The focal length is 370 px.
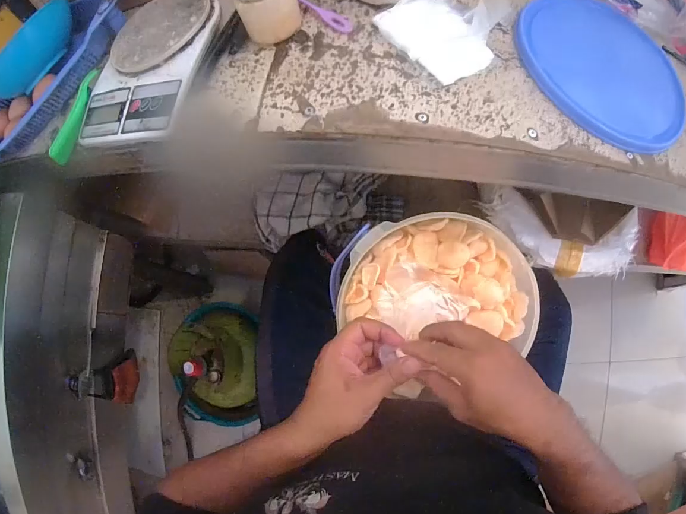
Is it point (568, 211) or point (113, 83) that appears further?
point (568, 211)

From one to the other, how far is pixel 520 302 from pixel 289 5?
0.430m

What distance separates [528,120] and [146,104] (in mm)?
382

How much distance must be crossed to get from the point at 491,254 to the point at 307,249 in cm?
33.4

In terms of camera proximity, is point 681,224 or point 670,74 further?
point 681,224

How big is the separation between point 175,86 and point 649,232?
90.5cm

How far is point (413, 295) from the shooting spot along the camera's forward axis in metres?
0.419

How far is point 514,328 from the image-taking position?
0.418 metres

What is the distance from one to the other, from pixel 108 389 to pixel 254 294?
0.370 m

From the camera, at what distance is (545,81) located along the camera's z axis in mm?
300

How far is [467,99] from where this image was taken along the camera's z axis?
0.308 metres

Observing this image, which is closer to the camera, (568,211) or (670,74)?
(670,74)

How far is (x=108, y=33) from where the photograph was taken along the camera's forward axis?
0.345 meters

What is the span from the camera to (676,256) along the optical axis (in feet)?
1.852

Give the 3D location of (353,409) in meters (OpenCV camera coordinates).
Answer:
(0.007, 0.131, 0.299)

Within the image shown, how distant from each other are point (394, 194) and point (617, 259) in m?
0.452

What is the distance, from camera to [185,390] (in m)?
0.847

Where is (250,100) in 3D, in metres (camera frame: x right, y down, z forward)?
(-0.093, -0.150, 0.327)

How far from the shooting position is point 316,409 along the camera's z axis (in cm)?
30.8

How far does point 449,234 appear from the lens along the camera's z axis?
45.4cm

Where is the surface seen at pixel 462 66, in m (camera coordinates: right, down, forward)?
(0.109, -0.184, 0.305)
